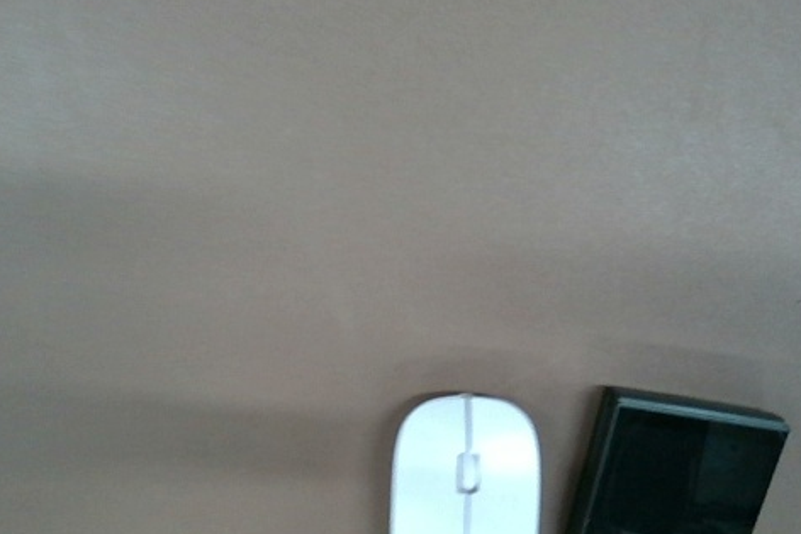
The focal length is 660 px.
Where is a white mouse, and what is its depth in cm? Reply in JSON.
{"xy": [465, 461], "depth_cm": 24.9}
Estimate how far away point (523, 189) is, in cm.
24.4
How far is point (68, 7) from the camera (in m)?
0.22
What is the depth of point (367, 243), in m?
0.25
